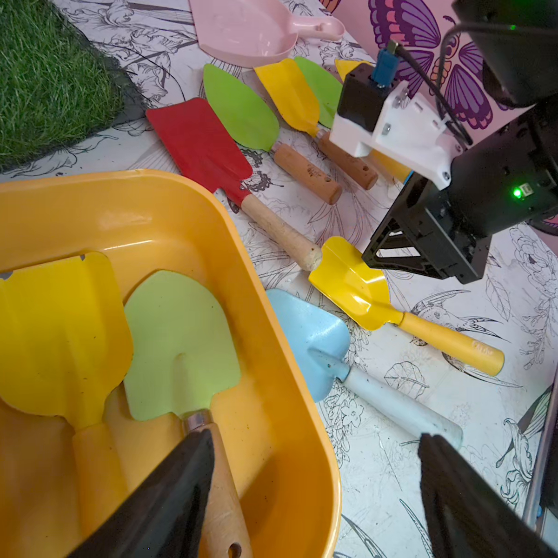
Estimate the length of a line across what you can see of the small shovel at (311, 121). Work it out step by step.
True size ≈ 16.9 cm
Edge pixels: (270, 64), (358, 185)
Apparent size = √((358 - 270)² + (185 - 64)²) = 150 px
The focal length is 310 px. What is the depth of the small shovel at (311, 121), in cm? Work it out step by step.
Depth = focal length × true size / apparent size = 310 × 16.9 / 150 = 34.9 cm
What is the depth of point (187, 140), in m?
0.284
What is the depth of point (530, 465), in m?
0.310
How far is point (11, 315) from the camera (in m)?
0.176
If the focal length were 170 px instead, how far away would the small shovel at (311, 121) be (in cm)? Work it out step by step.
Depth = focal length × true size / apparent size = 170 × 16.9 / 150 = 19.2 cm
